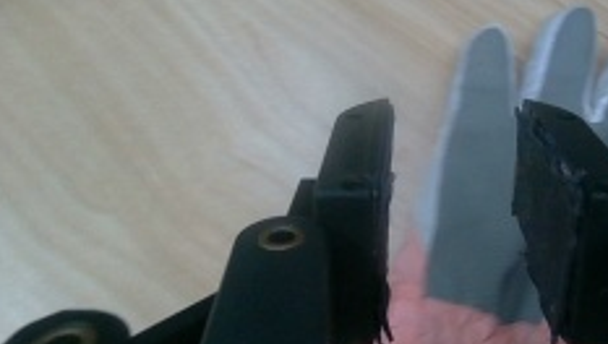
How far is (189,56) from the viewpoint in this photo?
10.05 inches

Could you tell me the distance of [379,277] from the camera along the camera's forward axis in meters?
0.08

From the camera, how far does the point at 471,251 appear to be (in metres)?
0.16

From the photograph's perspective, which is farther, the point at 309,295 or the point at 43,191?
the point at 43,191

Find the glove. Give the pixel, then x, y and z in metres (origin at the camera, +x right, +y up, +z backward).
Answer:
(478, 183), at (0.056, -0.004, -0.177)

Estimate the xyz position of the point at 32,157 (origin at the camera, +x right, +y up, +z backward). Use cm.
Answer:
(-10.3, 0.6, -23.9)

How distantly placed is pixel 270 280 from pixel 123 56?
0.21 meters

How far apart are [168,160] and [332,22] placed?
0.309 feet

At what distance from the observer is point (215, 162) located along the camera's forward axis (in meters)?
0.23

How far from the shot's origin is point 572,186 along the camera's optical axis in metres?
0.07

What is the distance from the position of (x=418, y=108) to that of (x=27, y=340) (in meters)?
0.19

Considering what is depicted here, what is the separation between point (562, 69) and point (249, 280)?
0.584 ft

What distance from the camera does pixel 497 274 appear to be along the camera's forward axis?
0.512 feet

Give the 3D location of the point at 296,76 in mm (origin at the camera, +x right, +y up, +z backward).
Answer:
(-3, 41, -244)

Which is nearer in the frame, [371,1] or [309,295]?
[309,295]

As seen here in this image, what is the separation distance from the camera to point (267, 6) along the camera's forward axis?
0.27 meters

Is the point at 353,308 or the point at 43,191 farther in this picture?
the point at 43,191

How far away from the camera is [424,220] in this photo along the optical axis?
0.18 metres
